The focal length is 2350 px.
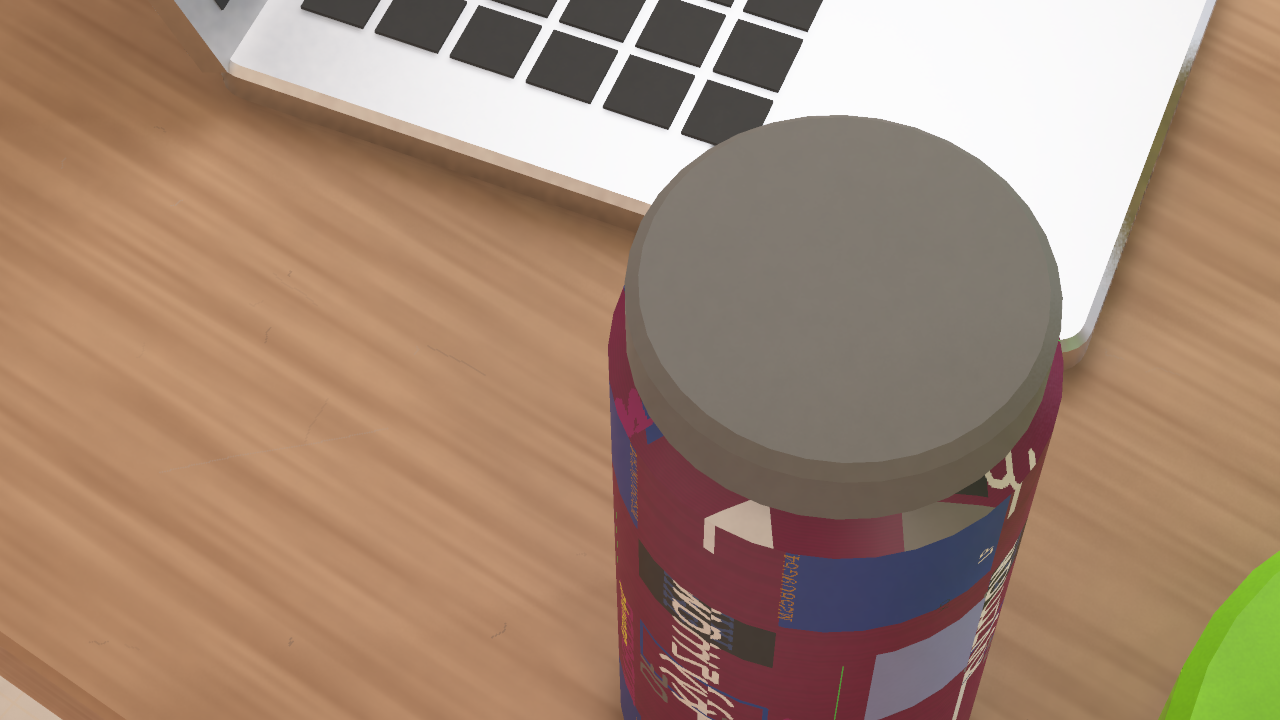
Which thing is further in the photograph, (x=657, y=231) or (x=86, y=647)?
(x=86, y=647)

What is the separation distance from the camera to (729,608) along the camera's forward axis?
14.24 inches

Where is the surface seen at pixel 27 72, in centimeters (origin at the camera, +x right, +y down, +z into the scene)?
(-14.4, -6.7, 55.1)

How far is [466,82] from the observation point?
0.533 m

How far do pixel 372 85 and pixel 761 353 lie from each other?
223mm

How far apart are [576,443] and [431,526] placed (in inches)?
1.41

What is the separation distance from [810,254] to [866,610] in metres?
0.055

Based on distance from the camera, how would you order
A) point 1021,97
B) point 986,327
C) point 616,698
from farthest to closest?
point 1021,97, point 616,698, point 986,327

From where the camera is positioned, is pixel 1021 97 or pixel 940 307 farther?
pixel 1021 97

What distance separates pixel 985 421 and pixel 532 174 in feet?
0.701

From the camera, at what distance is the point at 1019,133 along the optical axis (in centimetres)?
52.5

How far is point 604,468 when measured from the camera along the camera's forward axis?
0.495m

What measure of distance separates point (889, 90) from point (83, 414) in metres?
0.192

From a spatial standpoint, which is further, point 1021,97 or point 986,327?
point 1021,97

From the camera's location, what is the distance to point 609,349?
356 mm

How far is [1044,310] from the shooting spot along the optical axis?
336 millimetres

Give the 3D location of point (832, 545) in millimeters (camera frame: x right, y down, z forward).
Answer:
(28, 27, 338)

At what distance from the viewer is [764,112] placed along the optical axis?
527 mm

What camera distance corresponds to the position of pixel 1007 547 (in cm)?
36.6

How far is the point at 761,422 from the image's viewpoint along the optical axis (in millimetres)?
327

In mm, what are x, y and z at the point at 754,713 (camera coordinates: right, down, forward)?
(19, 59, 392)

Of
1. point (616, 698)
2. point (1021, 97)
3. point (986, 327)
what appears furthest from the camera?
point (1021, 97)

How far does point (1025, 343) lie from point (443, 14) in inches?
9.62
